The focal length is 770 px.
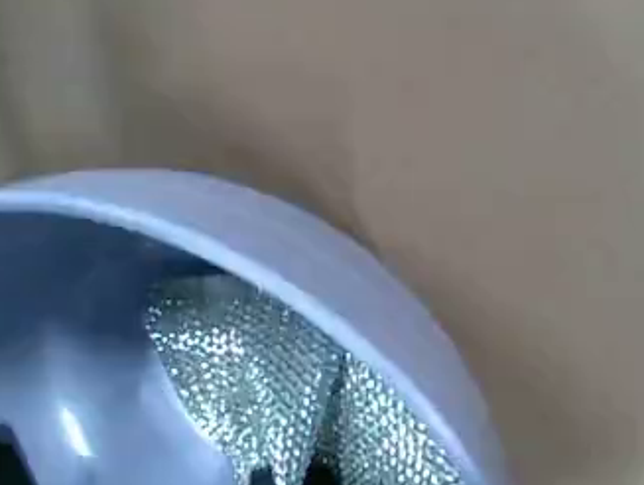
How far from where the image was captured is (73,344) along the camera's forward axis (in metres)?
0.186

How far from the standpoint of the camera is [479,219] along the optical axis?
0.520 ft

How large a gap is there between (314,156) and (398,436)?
61 millimetres

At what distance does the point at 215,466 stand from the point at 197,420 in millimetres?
12

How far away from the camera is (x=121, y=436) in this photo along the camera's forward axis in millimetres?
192

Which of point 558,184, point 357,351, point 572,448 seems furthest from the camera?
point 572,448

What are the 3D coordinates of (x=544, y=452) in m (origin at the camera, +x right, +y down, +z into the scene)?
(0.051, 0.049, 0.175)

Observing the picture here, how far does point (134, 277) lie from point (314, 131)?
2.17 inches

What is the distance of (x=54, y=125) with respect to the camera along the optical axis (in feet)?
0.597

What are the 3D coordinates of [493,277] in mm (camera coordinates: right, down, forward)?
(37, 7, 163)

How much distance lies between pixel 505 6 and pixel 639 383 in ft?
0.275

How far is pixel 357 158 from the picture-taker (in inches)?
6.37

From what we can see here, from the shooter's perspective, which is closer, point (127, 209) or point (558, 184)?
point (127, 209)

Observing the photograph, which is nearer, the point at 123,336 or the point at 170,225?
the point at 170,225

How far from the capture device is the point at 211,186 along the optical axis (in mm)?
134

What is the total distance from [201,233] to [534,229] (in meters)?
0.076

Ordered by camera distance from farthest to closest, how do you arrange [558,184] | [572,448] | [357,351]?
[572,448], [558,184], [357,351]

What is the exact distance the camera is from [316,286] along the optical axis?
112 millimetres

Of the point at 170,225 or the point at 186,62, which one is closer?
the point at 170,225

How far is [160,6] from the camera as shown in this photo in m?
0.162

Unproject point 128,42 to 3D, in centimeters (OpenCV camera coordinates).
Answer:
(-4.2, -4.4, 16.8)

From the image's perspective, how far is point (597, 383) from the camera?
0.540 feet

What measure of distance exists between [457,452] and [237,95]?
0.091m
